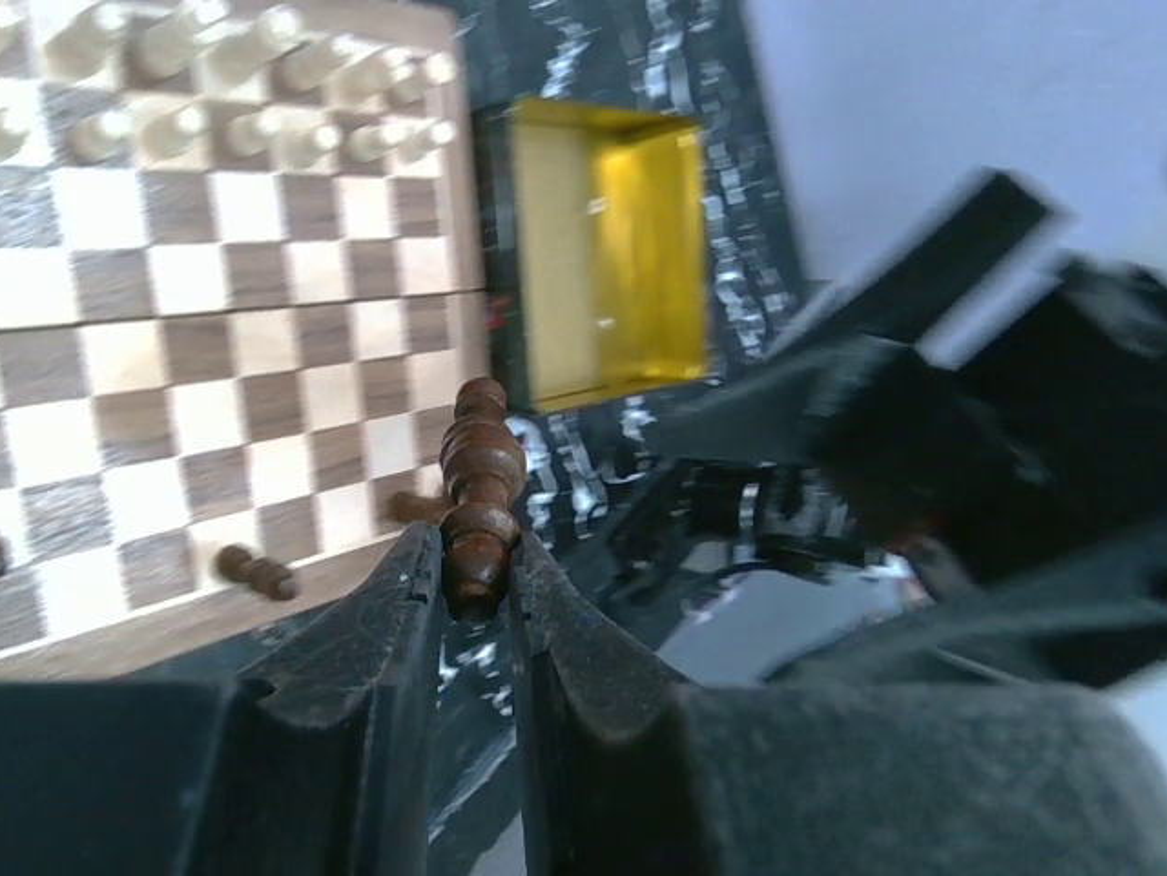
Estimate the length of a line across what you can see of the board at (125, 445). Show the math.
Actual size ≈ 23.8 cm
Opposite edges: (98, 67), (141, 665)
Size in pixels = √((141 − 98)² + (665 − 67)²) = 600 px
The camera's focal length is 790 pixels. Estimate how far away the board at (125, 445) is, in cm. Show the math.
Distance = focal length × actual size ÷ size in pixels = 790 × 23.8 ÷ 600 = 31.3 cm
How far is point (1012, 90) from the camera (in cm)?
56.3
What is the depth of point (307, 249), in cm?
36.2
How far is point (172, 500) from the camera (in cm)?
33.1
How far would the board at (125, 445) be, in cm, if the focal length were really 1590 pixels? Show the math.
Distance = focal length × actual size ÷ size in pixels = 1590 × 23.8 ÷ 600 = 63.1 cm
